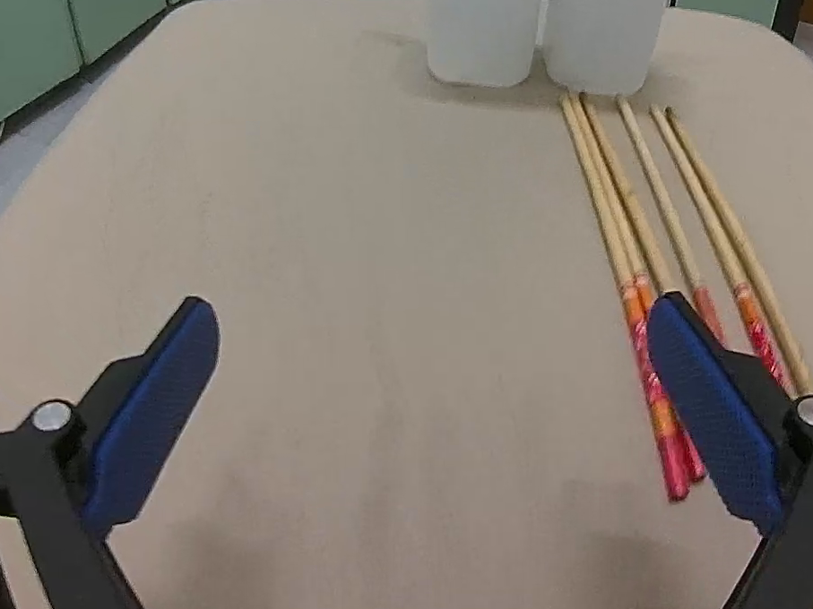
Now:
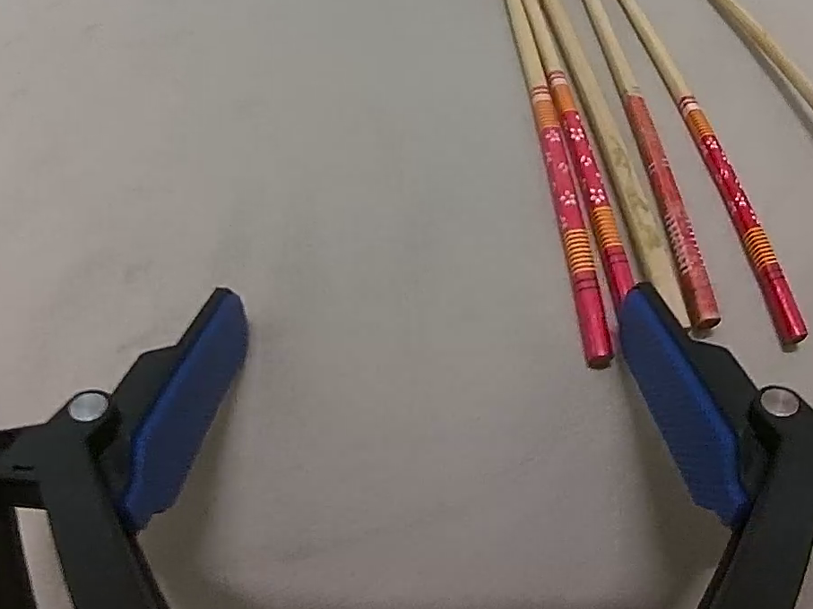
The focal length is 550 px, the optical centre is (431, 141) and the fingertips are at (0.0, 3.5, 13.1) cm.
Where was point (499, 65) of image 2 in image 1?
[587, 263]
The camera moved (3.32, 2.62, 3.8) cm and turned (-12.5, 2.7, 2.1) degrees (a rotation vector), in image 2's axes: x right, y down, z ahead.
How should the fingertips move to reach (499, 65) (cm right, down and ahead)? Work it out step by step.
In image 1: (587, 263)
Lens distortion: too large to triangulate
Depth by eye ≈ 19.0 cm
Right of the camera = (x - centre x) * depth / focal length = (499 - 431) * 19.0 / 550 = 2.3 cm
Down from the camera = (y - centre y) * depth / focal length = (65 - 141) * 19.0 / 550 = -2.6 cm
Offset = (right, down, depth) - fingertips = (2.3, -2.6, 19.0) - (0.0, 3.5, 13.1) = (2.3, -6.1, 5.9) cm
Is that point where the fingertips would close? no
